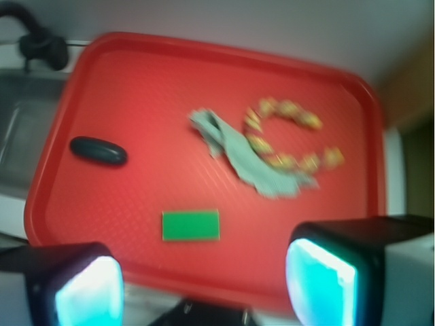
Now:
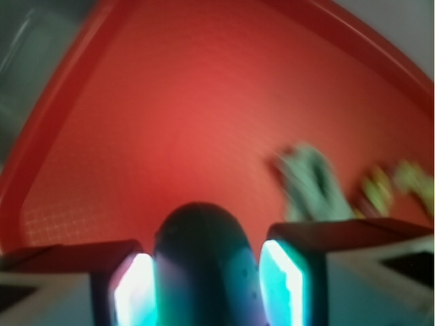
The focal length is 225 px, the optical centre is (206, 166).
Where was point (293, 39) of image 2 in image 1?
[182, 63]
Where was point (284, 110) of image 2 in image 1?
[190, 97]
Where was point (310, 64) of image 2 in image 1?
[196, 71]
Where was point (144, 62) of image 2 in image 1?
[111, 100]
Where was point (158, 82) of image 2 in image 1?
[122, 106]
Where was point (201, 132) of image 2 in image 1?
[152, 122]
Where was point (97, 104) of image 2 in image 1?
[93, 127]
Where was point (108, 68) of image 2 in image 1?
[93, 109]
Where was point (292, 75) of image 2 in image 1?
[188, 80]
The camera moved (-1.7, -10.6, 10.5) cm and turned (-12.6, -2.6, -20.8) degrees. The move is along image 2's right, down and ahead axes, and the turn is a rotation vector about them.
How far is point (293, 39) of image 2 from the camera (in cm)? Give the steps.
Match in image 1: (182, 63)
Lens distortion: too large to triangulate
Estimated depth ≈ 14.8 cm
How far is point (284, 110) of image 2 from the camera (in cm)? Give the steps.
Match in image 1: (190, 97)
Lens distortion: small
Corrected for the turn = (190, 97) rotated by (12.6, 2.6, 20.8) degrees = (237, 40)
Parallax in y = 40 - 110 = -70 px
Pixels from centre = 40 - 166 = -126 px
Depth = (focal length × move down - pixels from centre × move ahead) / parallax = (225 × (-10.6) - (-126) × 10.5) / (-70) = (-2385 - (-1323)) / (-70) = -1062 / (-70) = 15.2 cm
